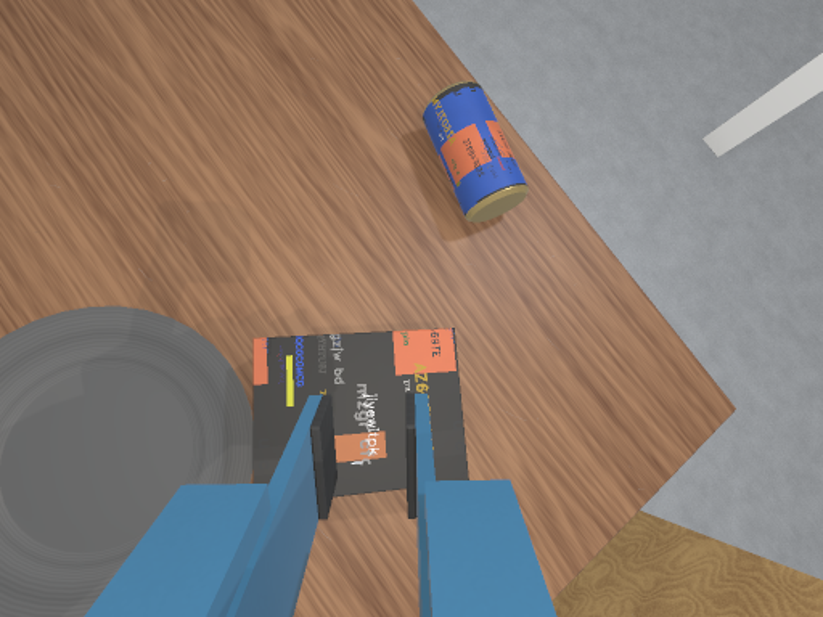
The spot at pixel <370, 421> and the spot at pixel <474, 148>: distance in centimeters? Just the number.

26.0

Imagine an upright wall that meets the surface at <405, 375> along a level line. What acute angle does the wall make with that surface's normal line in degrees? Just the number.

0

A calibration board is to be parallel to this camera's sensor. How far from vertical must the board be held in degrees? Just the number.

75

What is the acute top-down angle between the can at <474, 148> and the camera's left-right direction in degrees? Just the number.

68

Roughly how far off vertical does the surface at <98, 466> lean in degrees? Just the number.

90

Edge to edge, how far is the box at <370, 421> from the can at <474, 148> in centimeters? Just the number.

11.9

